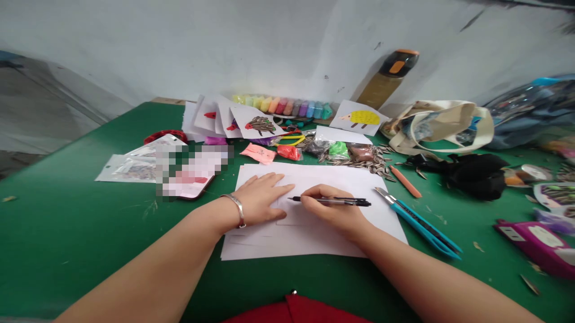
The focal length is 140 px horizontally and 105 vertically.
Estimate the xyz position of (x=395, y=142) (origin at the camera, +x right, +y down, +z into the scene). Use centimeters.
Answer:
(31.2, -7.4, 39.8)

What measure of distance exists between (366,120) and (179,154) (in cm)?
53.8

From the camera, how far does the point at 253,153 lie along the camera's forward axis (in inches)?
13.26

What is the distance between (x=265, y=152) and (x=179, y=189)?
0.197m

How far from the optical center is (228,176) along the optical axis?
30.0cm

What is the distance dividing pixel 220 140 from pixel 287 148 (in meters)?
0.170

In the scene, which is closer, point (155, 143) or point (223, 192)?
point (223, 192)

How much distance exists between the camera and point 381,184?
0.317 metres

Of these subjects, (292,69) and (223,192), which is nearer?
(223,192)

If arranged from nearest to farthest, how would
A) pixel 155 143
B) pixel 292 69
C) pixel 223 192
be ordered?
pixel 223 192, pixel 155 143, pixel 292 69

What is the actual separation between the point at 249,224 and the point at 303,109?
1.389 feet

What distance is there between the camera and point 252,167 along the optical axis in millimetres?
318

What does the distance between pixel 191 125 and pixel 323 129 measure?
344 mm

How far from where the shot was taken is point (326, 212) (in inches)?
7.69

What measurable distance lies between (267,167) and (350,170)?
20.1 centimetres

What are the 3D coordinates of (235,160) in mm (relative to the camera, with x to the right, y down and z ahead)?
(-120, -3, 328)

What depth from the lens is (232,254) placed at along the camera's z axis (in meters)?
0.206

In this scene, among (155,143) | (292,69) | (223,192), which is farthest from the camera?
(292,69)

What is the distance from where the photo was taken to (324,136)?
38.7 cm

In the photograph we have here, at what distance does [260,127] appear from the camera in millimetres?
356

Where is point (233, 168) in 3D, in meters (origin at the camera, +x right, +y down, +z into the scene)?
(-0.120, 0.022, 0.314)

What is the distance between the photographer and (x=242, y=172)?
1.013 ft
